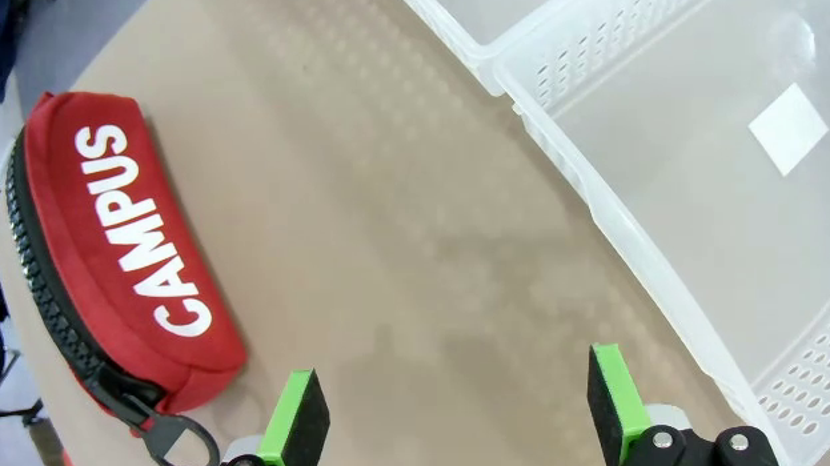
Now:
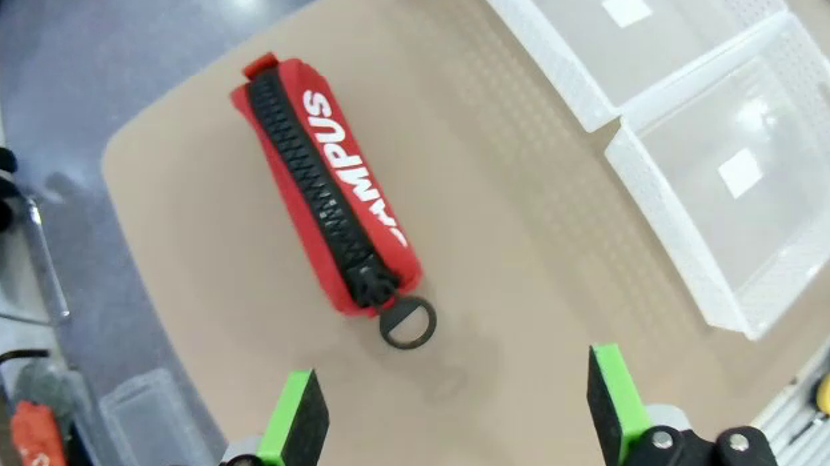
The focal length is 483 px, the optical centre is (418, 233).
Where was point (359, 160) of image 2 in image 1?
[151, 205]
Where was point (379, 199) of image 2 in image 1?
[173, 257]
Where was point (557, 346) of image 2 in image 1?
[458, 458]
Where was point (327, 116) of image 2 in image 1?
[118, 152]
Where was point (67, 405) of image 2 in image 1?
hidden
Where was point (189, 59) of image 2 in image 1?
hidden
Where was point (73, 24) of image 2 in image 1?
[82, 54]
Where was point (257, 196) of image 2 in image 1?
hidden
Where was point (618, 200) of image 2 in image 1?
[558, 207]
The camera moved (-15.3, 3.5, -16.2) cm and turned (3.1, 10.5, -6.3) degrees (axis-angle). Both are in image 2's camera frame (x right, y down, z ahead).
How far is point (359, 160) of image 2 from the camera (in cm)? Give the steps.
Same point in image 1: (151, 205)
Lens distortion: too large to triangulate
Estimated depth ~ 38.9 cm
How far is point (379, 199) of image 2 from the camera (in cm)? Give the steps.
Same point in image 1: (173, 257)
Lens distortion: too large to triangulate
Estimated depth ~ 38.3 cm
